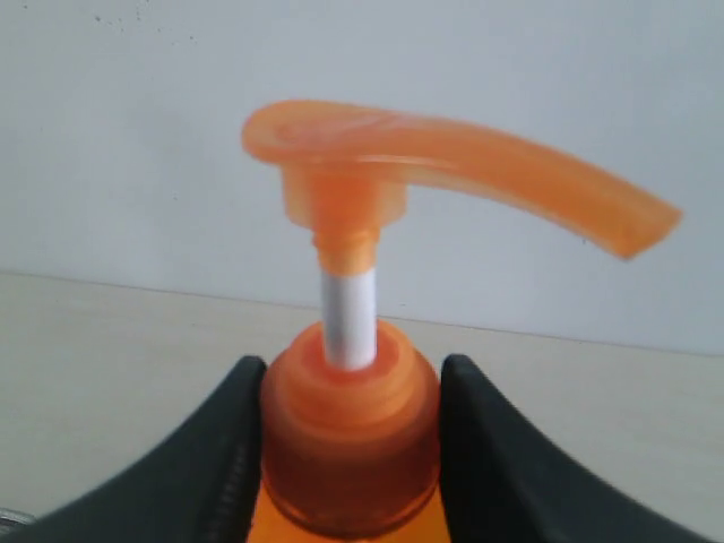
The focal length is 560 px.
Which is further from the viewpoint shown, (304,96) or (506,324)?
(506,324)

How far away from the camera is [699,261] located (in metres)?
0.452

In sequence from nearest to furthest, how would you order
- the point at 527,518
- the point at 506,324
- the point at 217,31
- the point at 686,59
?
the point at 527,518, the point at 686,59, the point at 217,31, the point at 506,324

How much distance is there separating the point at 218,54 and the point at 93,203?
0.222 m

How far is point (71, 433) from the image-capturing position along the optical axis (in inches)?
16.61

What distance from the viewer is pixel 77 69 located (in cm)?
49.3

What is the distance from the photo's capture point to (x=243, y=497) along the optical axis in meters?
0.090

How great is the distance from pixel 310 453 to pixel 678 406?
0.439 m

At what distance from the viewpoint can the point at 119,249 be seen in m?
0.589

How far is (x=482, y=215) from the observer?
1.556 ft

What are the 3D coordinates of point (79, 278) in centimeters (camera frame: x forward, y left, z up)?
(62.8, 31.3, -3.4)

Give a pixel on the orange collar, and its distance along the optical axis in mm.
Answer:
[352, 442], 91 mm

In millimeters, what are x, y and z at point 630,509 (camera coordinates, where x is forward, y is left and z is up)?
(67, -32, -31)

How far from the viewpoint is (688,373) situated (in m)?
0.474

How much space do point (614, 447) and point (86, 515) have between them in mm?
417

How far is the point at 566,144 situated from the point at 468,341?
20.2 centimetres

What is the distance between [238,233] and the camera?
544 millimetres
